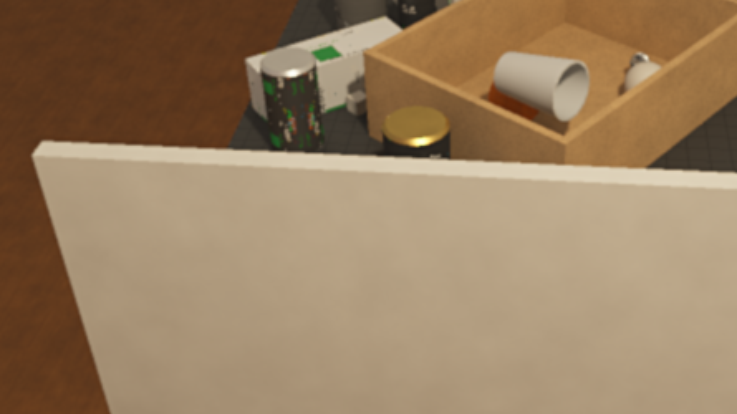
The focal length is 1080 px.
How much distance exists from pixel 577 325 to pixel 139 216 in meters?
0.376

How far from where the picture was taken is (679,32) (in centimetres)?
140.5

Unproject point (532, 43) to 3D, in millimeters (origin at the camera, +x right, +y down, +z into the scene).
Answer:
(232, -230, 1503)

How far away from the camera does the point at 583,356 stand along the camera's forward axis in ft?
3.026

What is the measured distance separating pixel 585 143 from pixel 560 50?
1.272ft

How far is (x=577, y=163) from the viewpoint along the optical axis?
1.133m

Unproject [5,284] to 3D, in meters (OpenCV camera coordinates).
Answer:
(-0.760, 0.161, 2.334)

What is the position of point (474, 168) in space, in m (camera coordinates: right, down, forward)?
(0.083, -0.030, 0.833)

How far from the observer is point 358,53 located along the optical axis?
1.373 metres

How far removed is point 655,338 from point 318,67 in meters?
0.620

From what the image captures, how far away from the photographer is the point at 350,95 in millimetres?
1390

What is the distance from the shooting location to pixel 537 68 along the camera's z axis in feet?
3.990

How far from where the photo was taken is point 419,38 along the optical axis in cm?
132.7

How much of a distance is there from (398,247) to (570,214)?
145 millimetres

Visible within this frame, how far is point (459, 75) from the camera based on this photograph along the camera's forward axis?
4.647 ft

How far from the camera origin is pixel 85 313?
99.1 centimetres
